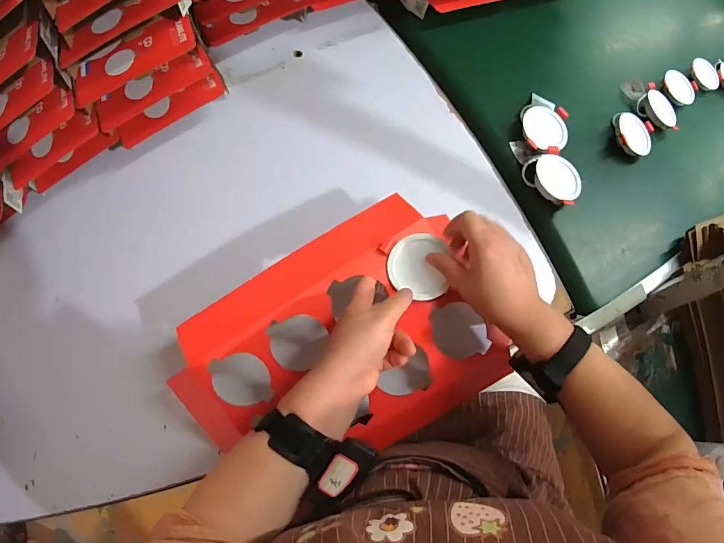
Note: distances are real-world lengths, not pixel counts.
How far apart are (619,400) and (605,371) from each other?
31 millimetres

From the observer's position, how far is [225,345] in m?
0.439

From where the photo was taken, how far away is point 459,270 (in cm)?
42.4

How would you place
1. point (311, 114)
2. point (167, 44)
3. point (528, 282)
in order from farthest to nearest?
point (311, 114) > point (167, 44) > point (528, 282)

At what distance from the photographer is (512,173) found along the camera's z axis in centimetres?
57.4

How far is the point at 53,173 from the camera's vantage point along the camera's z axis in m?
0.567

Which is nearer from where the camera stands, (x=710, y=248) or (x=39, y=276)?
(x=710, y=248)

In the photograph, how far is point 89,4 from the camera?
330 mm

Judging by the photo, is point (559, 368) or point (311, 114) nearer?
point (559, 368)

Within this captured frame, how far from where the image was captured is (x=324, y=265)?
1.540ft

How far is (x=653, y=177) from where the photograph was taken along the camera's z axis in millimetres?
564

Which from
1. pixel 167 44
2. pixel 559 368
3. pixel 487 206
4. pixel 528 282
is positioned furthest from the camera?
pixel 487 206

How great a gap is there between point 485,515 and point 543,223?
418 mm

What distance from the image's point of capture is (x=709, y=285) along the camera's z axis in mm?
385

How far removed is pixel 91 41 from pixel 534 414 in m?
0.747

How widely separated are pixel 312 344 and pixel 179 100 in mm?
413

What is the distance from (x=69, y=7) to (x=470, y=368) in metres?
0.622

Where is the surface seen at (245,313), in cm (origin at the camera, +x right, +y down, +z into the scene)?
(-12.5, 4.5, 44.8)

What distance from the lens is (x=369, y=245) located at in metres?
0.476

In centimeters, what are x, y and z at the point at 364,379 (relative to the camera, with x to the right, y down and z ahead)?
(0.3, 9.7, 37.9)

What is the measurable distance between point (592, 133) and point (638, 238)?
0.600 feet

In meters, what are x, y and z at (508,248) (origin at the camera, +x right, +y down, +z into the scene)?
(0.145, -0.022, 0.406)

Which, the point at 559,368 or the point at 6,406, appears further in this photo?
the point at 6,406
